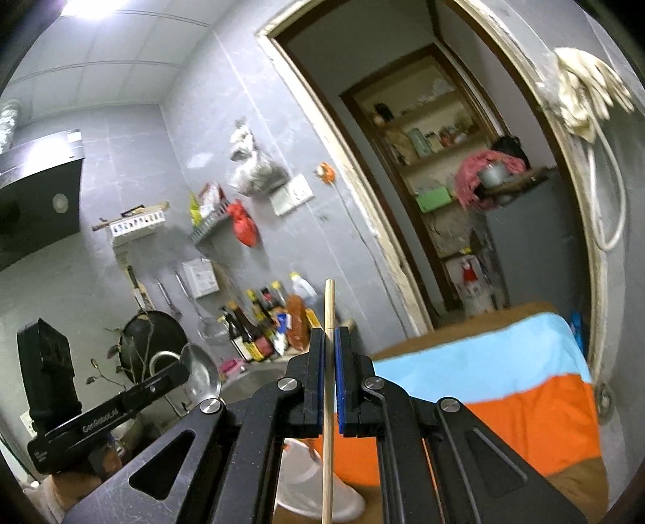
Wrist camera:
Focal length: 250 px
<question>What depth does the camera see the spoon seen at x=200, y=373 at?</question>
<answer>17.7 cm.</answer>
<question>How far off is the white holder seen at x=315, y=484 from whoever took this picture?</question>
<answer>19.4 cm.</answer>
<question>How far back from the lens is the surface at x=370, y=68?</question>
<answer>149.7 cm.</answer>
